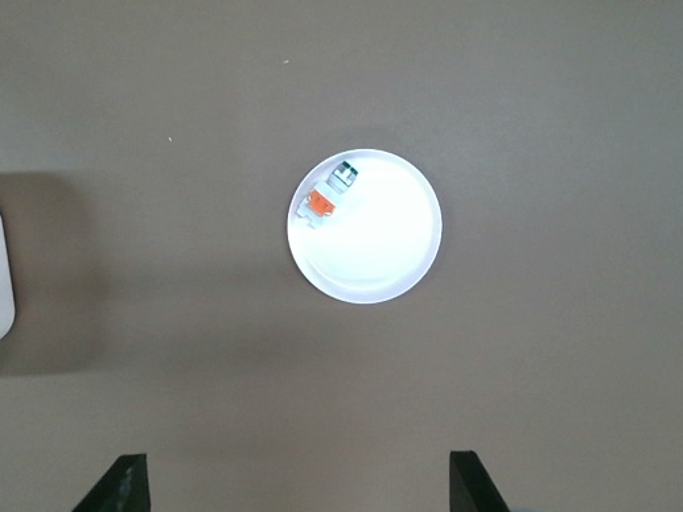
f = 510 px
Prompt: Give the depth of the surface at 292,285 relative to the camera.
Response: approximately 0.637 meters

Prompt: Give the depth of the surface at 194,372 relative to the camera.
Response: approximately 0.649 meters

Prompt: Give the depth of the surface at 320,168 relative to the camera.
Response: approximately 0.606 meters

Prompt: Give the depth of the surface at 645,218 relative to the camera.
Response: approximately 0.627 meters

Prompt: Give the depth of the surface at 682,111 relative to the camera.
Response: approximately 0.615 meters

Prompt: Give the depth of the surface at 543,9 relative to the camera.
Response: approximately 0.604 meters

